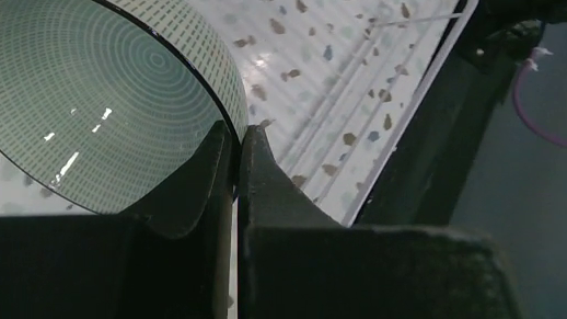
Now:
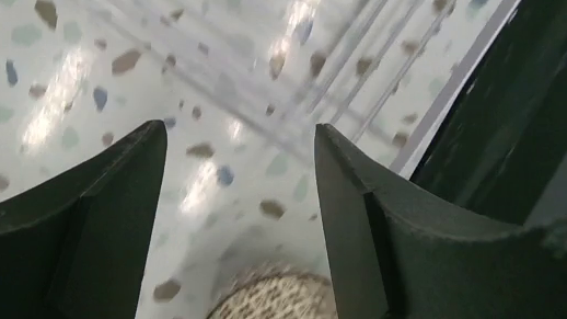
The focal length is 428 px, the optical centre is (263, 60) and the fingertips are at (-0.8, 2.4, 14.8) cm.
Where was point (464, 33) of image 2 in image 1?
[364, 160]
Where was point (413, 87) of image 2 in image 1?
[329, 197]
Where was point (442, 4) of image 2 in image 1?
[350, 139]
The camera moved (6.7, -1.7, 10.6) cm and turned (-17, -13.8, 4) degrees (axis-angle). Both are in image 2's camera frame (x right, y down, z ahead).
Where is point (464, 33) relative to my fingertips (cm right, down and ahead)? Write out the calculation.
Same point in image 1: (364, 160)
Lens distortion: small
Corrected for the turn = (364, 160) rotated by (17, 13.8, -4) degrees = (481, 22)
Parallax in x = 481 - 464 = 17 px
Pixels from centre = 481 - 263 = 218 px
Depth = (focal length · move right - pixels from centre · move ahead) / parallax = (428 · 6.7 - 218 · 10.6) / 17 = (2867.6 - 2310.8) / 17 = 556.8 / 17 = 32.8 cm
Right of the camera ≈ 15.6 cm
Down from the camera ≈ -2.1 cm
Offset = (right, down, depth) - fingertips = (15.6, -2.1, 32.8) - (-0.8, 2.4, 14.8) = (16.4, -4.5, 18.0) cm
If I closed now, would that point be between the fingertips? no
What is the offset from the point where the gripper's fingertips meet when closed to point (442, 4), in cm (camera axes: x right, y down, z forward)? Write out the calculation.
Same point in image 1: (350, 139)
Lens distortion: small, but the parallax is too slight for a reliable depth
Depth by eye ≈ 32.9 cm
Right of the camera = (x - centre x) · depth / focal length = (442 - 263) · 32.9 / 428 = 13.8 cm
Down from the camera = (y - centre y) · depth / focal length = (4 - 60) · 32.9 / 428 = -4.3 cm
Offset = (right, down, depth) - fingertips = (13.8, -4.3, 32.9) - (-0.8, 2.4, 14.8) = (14.6, -6.7, 18.1) cm
If I closed now, would that point be between the fingertips? no
